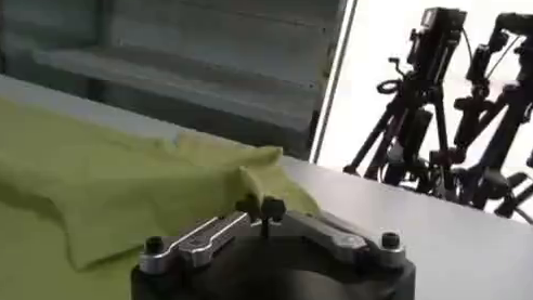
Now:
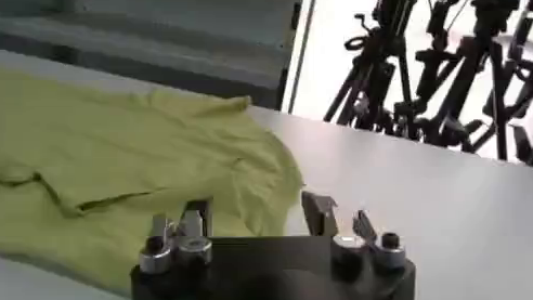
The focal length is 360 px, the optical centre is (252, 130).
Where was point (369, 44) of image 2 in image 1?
[404, 89]
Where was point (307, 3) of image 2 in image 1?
[339, 47]
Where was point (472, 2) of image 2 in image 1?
[516, 50]
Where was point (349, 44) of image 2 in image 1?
[381, 88]
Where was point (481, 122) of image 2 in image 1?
[526, 176]
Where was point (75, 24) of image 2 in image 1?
[109, 57]
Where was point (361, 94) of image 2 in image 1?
[394, 140]
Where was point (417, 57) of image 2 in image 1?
[456, 105]
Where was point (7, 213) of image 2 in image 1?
[15, 282]
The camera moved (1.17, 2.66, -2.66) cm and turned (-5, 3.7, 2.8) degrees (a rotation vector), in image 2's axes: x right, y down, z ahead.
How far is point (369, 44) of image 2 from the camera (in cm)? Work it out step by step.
Match in image 1: (404, 89)
Lens distortion: small
Corrected for the turn = (404, 89) rotated by (5, -3.7, -2.8) degrees = (376, 51)
Disparity in x = 376 - 369 = 7 px, too small to triangulate
Depth ≈ 101.7 cm
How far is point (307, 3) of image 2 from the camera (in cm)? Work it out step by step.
Match in image 1: (339, 47)
Lens distortion: small
Corrected for the turn = (339, 47) rotated by (5, -3.7, -2.8) degrees = (312, 11)
Disparity in y = 11 - 3 = 8 px, too small to triangulate
Depth ≈ 123.5 cm
